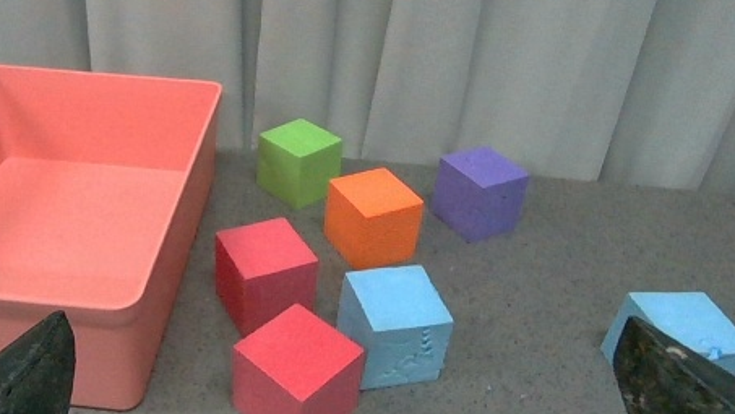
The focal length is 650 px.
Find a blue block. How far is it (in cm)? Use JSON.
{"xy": [395, 314], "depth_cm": 43.3}
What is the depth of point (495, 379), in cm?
46.9
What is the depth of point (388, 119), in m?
0.694
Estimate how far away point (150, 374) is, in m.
0.439
